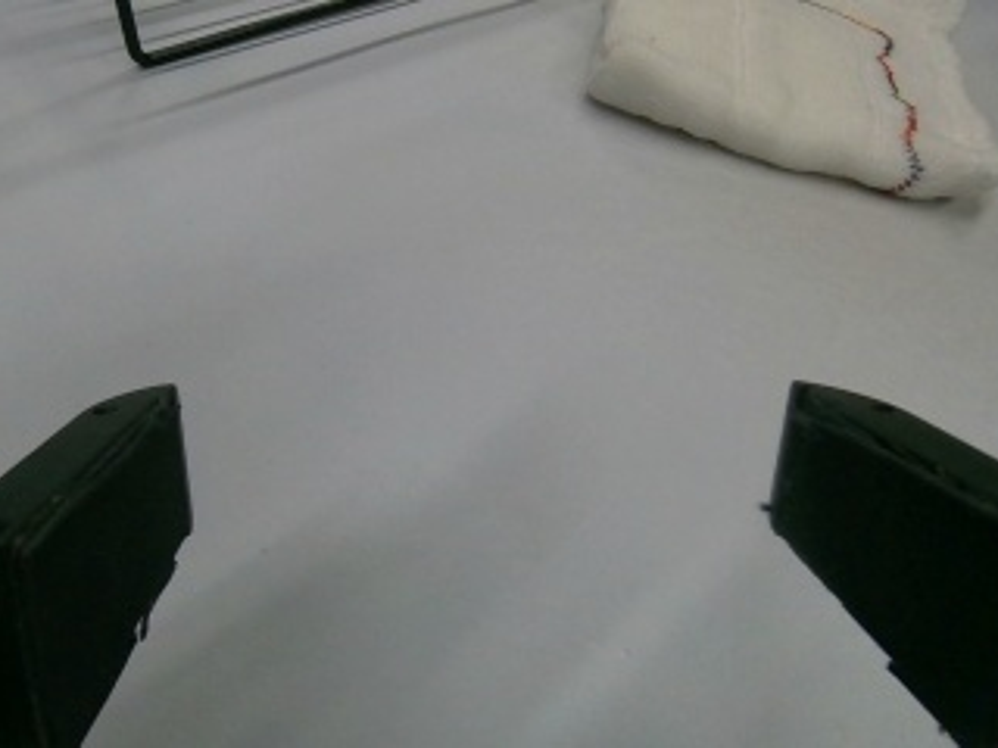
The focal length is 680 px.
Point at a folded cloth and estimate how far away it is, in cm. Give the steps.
Location: (796, 85)
Endpoints: (597, 99), (971, 99)
Span in pixels = 971 - 597 = 374 px
True span ~ 14.0 cm
Distance from the camera = focal length * true span / span in pixels = 680 * 14.0 / 374 = 25.5 cm
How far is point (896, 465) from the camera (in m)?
0.072
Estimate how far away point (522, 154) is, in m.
0.219
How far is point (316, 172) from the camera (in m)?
0.201
